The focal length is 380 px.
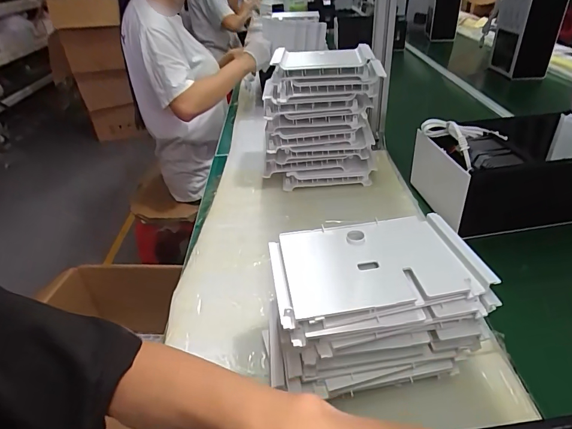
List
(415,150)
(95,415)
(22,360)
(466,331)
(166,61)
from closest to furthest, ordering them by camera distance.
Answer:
1. (22,360)
2. (95,415)
3. (466,331)
4. (415,150)
5. (166,61)

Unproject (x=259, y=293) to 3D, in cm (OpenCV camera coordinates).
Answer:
(-3.8, 11.9, 57.7)

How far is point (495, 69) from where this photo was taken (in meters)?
1.451

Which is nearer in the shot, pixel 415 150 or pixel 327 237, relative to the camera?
pixel 327 237

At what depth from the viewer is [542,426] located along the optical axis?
9.97 inches

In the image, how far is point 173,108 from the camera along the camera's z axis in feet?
3.488

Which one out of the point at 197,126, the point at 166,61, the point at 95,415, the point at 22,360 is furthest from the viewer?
the point at 197,126

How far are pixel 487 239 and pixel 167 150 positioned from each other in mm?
1002

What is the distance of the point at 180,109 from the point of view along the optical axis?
3.425 ft

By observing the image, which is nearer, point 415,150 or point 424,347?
point 424,347

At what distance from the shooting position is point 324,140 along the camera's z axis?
0.764 meters

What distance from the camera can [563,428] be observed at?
0.249 m

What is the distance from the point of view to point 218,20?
2.350 m

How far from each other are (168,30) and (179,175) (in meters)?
0.436

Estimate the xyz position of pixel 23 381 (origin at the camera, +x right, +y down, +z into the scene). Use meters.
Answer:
(-0.182, 0.116, 0.284)

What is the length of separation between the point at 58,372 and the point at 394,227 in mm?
334

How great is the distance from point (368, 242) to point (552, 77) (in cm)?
149.8

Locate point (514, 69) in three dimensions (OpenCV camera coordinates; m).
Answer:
(0.846, -0.538, 1.348)

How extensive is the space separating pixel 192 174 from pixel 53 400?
3.415ft

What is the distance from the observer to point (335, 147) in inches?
30.20

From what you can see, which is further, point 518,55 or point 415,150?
point 518,55

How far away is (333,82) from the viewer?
2.309ft

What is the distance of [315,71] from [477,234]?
0.414 meters
